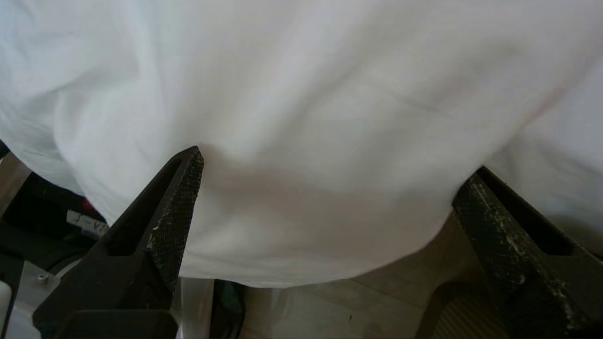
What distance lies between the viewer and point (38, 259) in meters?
0.391

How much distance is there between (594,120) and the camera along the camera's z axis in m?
0.176

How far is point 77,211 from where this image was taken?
1.904 ft

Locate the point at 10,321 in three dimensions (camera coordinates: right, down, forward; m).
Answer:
(-0.308, 0.161, 0.335)

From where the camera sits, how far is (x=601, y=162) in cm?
18.5

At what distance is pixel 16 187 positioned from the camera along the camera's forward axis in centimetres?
57.8

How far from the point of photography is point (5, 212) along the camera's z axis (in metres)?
0.552

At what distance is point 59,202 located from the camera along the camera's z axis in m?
0.581

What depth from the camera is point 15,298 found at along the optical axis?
339 millimetres

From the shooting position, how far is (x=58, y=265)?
0.397 metres

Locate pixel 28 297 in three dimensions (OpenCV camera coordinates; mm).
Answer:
(-298, 140, 344)

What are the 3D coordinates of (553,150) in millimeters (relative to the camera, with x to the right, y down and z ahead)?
(151, -11, 192)

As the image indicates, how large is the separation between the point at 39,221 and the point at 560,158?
73.2 centimetres
